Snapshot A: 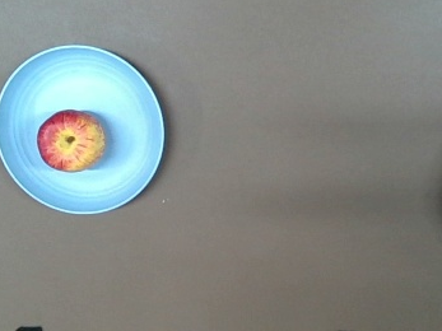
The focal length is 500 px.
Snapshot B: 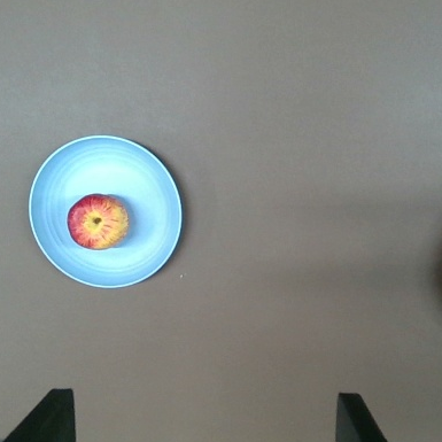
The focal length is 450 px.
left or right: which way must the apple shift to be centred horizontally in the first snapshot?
right
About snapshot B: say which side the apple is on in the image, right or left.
left
